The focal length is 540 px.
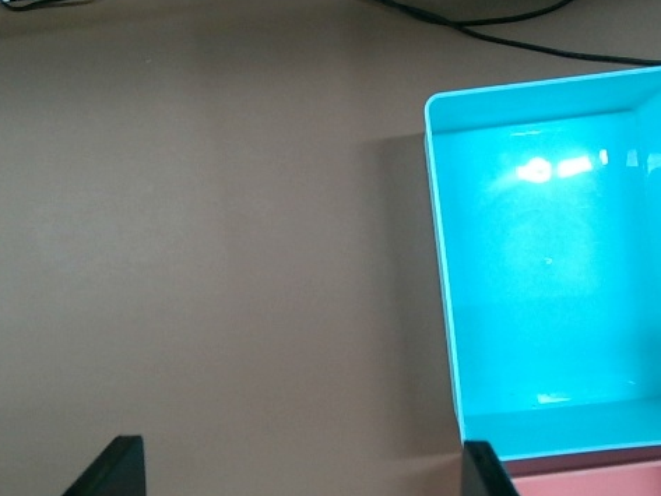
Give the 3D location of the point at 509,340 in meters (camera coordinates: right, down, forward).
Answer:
(0.186, 0.096, 0.555)

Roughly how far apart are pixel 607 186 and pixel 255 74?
0.388 meters

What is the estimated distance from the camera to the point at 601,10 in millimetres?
557

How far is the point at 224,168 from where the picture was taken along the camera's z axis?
0.582m

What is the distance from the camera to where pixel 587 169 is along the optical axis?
1.816 feet

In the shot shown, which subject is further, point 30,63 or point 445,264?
point 30,63

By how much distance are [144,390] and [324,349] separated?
19.9cm

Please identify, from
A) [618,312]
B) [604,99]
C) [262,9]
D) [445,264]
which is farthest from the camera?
[262,9]

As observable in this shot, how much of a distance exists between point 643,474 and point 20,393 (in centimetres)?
66.4

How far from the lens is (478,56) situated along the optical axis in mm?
565

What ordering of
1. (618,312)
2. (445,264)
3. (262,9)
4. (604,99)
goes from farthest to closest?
(262,9), (618,312), (604,99), (445,264)

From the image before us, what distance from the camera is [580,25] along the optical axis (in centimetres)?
55.8

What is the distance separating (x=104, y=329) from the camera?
0.587 m

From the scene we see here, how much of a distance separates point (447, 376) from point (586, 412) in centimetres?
13.9

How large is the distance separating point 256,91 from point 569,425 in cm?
46.0

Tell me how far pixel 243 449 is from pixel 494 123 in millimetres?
428

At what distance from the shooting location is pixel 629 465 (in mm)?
448

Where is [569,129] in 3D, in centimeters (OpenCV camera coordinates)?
(24.9, -12.4, 55.6)

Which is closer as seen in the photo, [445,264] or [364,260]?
[445,264]

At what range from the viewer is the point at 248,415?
572mm

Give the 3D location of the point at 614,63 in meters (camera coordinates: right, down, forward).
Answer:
(0.295, -0.192, 0.554)

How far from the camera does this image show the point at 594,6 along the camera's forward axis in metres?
0.557
